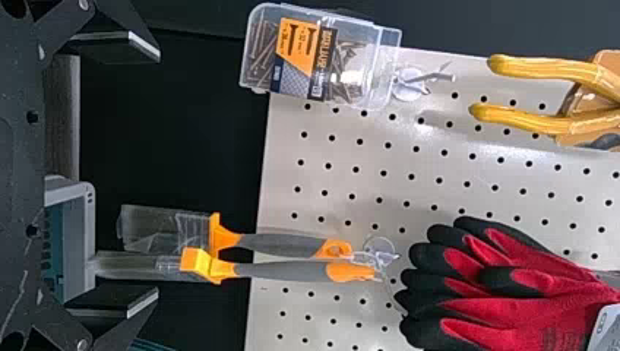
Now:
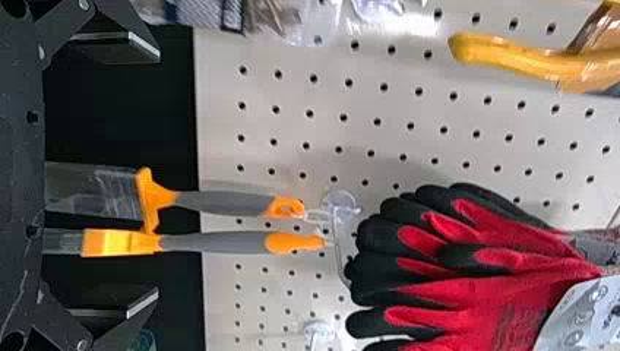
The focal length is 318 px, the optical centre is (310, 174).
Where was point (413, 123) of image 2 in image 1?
[441, 178]
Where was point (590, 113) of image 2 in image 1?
[587, 171]
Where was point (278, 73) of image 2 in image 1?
[332, 137]
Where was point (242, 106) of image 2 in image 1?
[300, 162]
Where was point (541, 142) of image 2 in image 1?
[551, 195]
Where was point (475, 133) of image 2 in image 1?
[494, 187]
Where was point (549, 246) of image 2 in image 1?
[574, 274]
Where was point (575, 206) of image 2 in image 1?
[593, 255]
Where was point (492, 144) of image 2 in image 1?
[509, 196]
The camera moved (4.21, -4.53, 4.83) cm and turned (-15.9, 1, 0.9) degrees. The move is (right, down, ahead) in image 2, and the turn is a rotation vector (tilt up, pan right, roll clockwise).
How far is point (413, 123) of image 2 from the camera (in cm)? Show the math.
Same point in image 1: (441, 178)
Lens distortion: small
Without the rotation = (441, 178) rotated by (15.9, -1, -0.9) degrees = (439, 86)
Disparity in y = 86 − 123 = -37 px
Pixels from centre = 86 − 174 = -88 px
Depth = (focal length × move down − pixels from centre × move ahead) / disparity = (318 × (-4.53) − (-88) × 4.83) / (-37) = (-1440.54 − (-425.04)) / (-37) = -1015.5 / (-37) = 27.4 cm
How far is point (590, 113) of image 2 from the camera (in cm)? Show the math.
Same point in image 1: (587, 171)
Lens distortion: small
Without the rotation = (587, 171) rotated by (15.9, -1, -0.9) degrees = (588, 76)
Disparity in y = 76 − 113 = -37 px
Pixels from centre = 76 − 174 = -98 px
Depth = (focal length × move down − pixels from centre × move ahead) / disparity = (318 × (-4.53) − (-98) × 4.83) / (-37) = (-1440.54 − (-473.34)) / (-37) = -967.2 / (-37) = 26.1 cm
